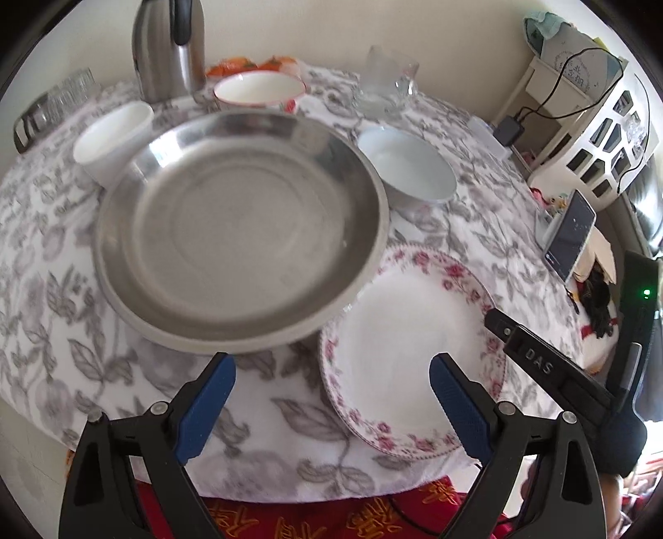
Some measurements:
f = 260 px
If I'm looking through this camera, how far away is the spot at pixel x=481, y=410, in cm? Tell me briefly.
6.5cm, roughly.

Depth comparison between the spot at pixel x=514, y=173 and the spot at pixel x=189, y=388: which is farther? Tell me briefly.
Looks like the spot at pixel x=514, y=173.

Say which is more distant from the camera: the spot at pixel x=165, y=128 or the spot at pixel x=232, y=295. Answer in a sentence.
It's the spot at pixel x=165, y=128.

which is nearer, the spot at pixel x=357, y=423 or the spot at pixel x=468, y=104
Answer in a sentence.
The nearer one is the spot at pixel x=357, y=423.

